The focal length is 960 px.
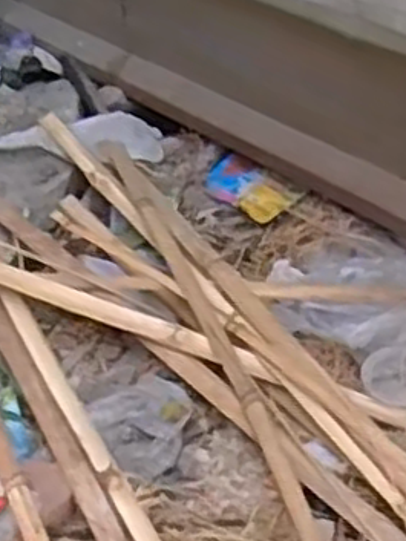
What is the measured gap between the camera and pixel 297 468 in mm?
985

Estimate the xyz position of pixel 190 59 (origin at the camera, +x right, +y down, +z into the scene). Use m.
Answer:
(-0.018, -0.312, 1.391)

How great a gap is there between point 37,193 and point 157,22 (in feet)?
1.072

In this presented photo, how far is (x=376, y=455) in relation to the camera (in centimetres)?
95.4

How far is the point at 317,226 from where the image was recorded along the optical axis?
126.2cm

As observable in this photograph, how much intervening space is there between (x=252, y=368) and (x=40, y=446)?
9.60 inches

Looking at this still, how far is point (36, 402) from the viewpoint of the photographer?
1070 millimetres

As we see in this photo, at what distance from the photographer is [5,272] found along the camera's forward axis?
1182 mm

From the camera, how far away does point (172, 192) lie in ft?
4.461

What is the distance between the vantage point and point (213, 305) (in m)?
1.120

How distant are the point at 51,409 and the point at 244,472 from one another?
219 mm

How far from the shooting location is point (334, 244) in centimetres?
125.1

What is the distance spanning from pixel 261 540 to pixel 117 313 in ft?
0.991

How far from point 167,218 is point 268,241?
15.4 centimetres

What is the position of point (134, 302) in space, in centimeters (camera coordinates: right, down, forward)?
(-8.3, 3.8, 117.2)

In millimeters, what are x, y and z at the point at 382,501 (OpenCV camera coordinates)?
(179, 229, 964)

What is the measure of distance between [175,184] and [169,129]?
5.87 inches

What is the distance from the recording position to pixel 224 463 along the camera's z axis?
1.048m
